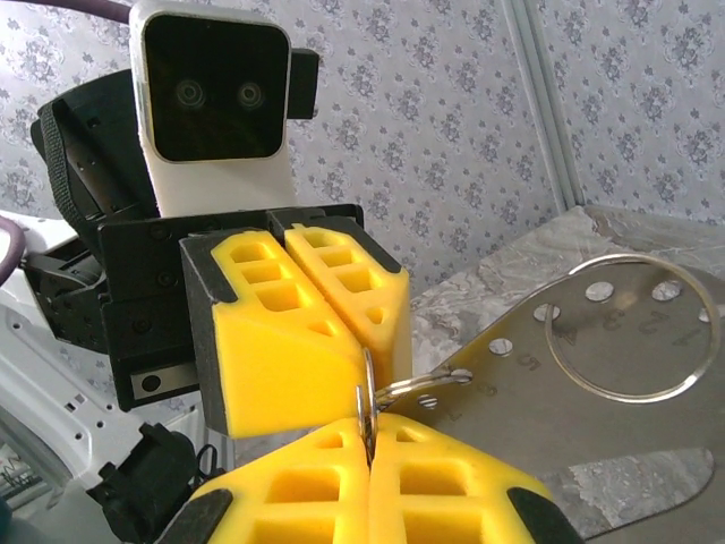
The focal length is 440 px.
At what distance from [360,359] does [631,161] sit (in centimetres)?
77.6

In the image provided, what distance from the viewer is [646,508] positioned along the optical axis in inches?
12.93

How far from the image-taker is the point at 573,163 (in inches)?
32.58

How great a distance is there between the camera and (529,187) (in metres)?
0.850

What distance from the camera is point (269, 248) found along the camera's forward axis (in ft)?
0.414

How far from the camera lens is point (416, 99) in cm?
74.0

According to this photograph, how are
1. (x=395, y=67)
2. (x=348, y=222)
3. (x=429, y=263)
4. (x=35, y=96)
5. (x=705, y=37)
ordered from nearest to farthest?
(x=348, y=222)
(x=705, y=37)
(x=35, y=96)
(x=395, y=67)
(x=429, y=263)

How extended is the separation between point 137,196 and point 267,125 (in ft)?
0.282

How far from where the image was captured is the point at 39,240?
284 mm

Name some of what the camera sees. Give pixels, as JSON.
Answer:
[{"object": "tag", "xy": [532, 375]}, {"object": "keyring", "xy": [549, 341]}]

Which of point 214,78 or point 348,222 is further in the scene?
point 348,222

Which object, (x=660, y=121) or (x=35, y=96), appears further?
(x=660, y=121)

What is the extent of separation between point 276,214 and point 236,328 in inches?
2.26

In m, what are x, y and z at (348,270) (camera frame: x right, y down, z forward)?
(-0.004, -0.001, 0.122)

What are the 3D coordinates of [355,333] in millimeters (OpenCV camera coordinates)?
(-2, 14, 102)

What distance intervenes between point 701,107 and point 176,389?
0.695 metres

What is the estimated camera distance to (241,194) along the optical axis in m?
0.153

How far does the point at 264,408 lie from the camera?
102 millimetres
